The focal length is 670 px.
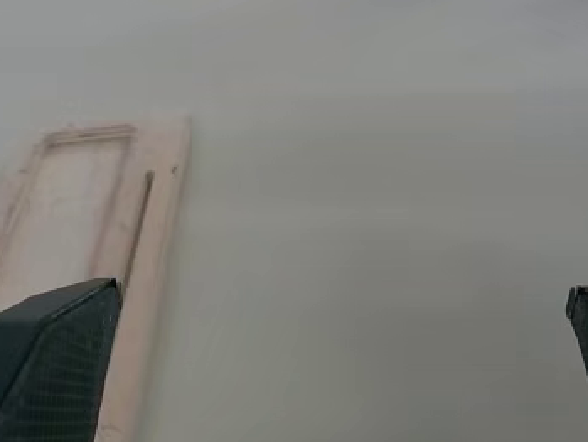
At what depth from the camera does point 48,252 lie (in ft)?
0.685

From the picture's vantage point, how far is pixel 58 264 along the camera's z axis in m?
0.205

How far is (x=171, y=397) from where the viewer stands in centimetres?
16.3

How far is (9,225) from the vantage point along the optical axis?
0.219 meters

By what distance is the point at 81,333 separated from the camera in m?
0.083

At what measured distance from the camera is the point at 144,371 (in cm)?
17.0

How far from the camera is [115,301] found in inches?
3.88

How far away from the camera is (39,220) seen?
0.717 feet

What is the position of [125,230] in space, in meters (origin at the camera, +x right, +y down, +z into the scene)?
(-0.053, 0.003, 0.209)

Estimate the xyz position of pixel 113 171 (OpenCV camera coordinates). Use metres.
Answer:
(-0.061, -0.017, 0.227)

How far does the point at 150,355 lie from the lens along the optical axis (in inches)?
6.85

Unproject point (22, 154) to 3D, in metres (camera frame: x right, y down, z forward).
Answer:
(-0.098, -0.024, 0.242)
